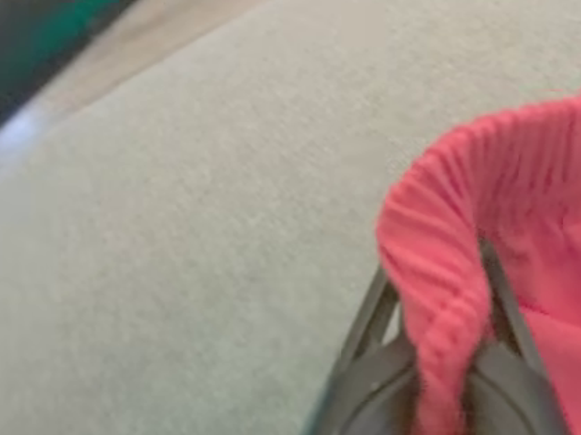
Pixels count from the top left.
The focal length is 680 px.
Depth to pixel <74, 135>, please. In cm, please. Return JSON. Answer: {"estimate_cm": 44.8}
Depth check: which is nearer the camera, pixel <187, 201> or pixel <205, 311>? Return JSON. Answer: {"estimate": "pixel <205, 311>"}
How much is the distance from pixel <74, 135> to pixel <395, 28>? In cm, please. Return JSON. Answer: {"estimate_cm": 21.1}
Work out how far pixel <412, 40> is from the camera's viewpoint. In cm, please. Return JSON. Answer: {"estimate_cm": 33.7}
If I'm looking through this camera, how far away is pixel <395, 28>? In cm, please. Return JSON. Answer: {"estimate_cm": 35.5}
